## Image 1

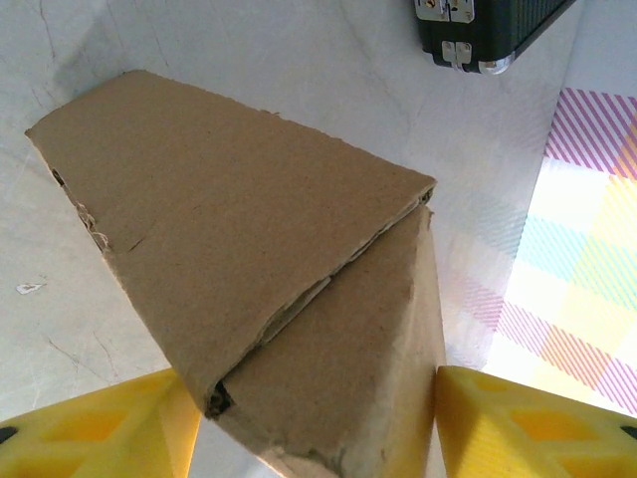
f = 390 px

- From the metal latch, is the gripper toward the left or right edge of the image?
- left
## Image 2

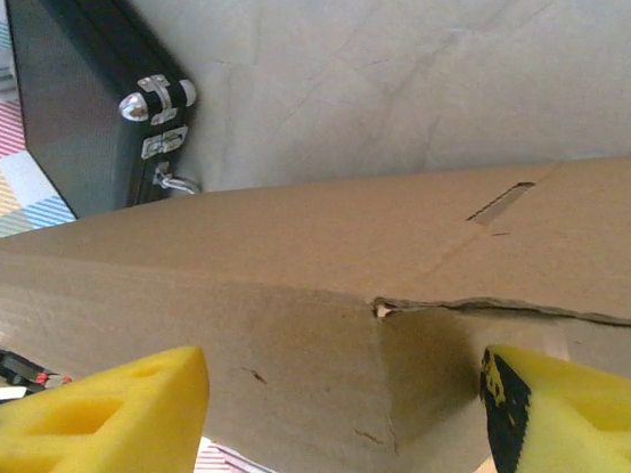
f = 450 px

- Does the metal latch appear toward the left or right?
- left
